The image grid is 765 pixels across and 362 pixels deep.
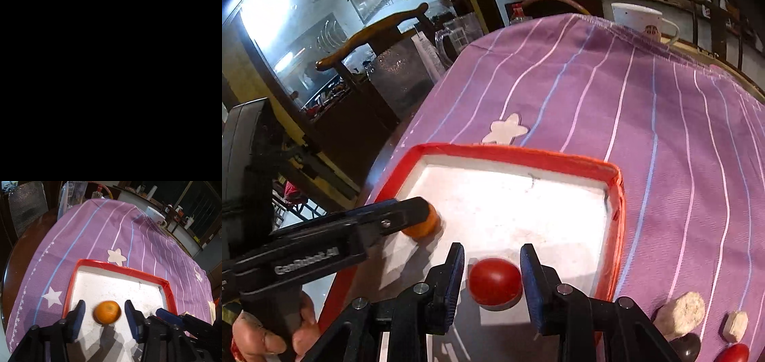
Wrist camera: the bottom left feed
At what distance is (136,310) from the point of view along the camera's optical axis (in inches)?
3.68

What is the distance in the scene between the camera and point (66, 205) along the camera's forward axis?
0.209 metres

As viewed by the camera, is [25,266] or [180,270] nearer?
[25,266]

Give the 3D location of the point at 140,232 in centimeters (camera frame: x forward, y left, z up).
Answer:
(32.5, -10.7, 14.1)

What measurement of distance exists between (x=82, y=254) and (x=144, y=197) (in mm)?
1526

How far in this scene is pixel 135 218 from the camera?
34.4 centimetres

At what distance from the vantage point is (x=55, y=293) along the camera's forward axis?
0.422ft

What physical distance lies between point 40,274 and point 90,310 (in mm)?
103

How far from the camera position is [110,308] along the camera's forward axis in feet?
0.392

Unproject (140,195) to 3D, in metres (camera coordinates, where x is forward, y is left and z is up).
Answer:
(1.090, -0.452, 1.108)

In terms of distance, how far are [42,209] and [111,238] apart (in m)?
0.508

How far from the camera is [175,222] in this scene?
116.1 centimetres

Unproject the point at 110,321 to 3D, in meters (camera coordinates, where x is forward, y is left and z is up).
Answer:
(0.116, 0.000, -0.063)

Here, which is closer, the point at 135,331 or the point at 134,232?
the point at 135,331

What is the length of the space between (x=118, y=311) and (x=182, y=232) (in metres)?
1.783

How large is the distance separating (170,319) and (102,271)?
148 millimetres

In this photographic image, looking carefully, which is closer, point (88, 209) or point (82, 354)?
point (82, 354)

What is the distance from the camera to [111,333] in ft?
0.409

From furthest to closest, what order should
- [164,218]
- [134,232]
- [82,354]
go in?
1. [164,218]
2. [134,232]
3. [82,354]

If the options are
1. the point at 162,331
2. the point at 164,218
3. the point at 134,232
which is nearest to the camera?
the point at 162,331

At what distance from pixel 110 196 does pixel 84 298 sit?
1513 millimetres

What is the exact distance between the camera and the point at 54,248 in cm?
16.7

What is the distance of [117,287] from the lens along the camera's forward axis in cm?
17.3
